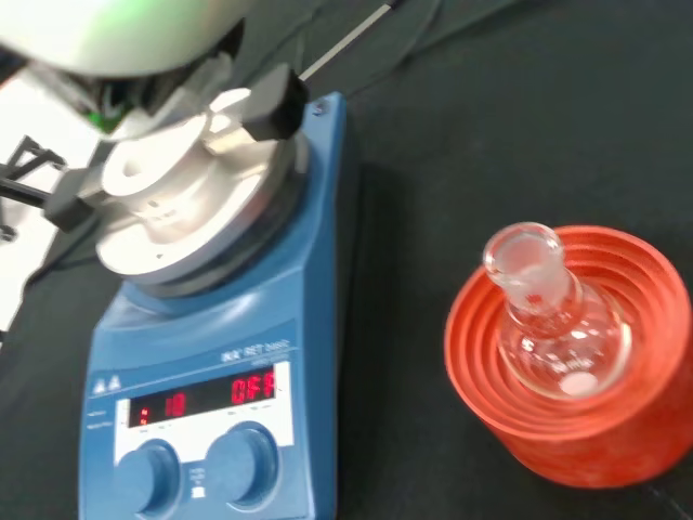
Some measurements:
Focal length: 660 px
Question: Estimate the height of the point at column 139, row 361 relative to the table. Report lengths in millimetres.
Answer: Its height is 56 millimetres.

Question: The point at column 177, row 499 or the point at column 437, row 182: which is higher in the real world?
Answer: The point at column 177, row 499 is higher.

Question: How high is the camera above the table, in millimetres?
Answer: It's 271 millimetres up.

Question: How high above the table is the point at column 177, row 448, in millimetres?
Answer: Its height is 41 millimetres.

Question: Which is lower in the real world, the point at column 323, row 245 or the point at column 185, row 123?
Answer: It's the point at column 323, row 245.

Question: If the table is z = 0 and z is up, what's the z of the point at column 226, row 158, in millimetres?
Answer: Its height is 98 millimetres.

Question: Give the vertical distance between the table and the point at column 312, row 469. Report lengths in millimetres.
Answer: It's 32 millimetres up.

